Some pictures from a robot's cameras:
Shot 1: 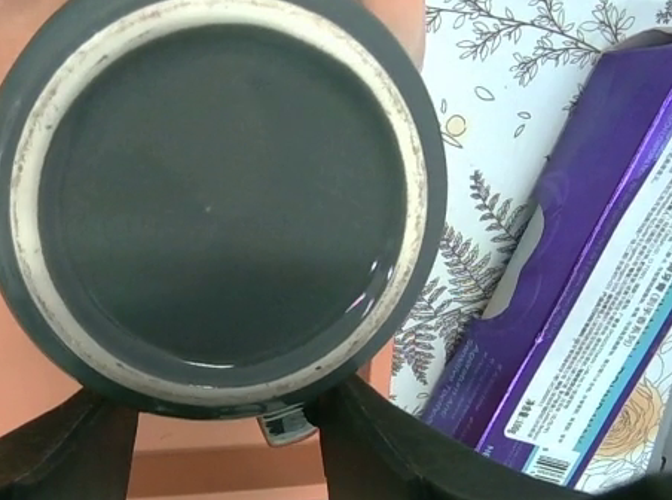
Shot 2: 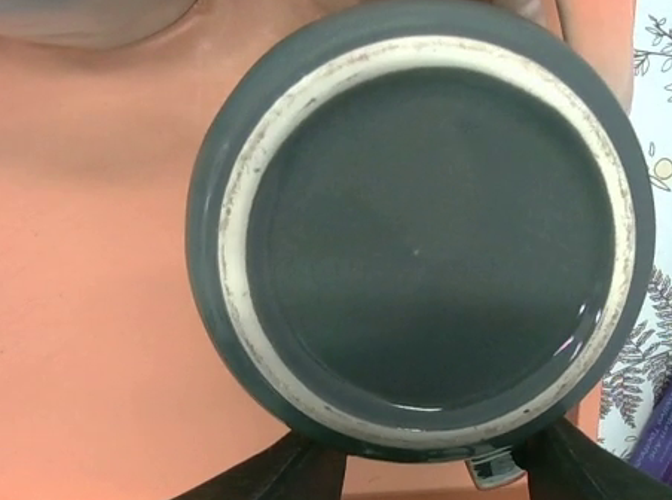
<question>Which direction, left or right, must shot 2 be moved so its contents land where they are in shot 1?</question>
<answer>Left.</answer>
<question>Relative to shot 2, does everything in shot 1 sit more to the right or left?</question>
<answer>Left.</answer>
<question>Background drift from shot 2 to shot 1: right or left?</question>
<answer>Left.</answer>
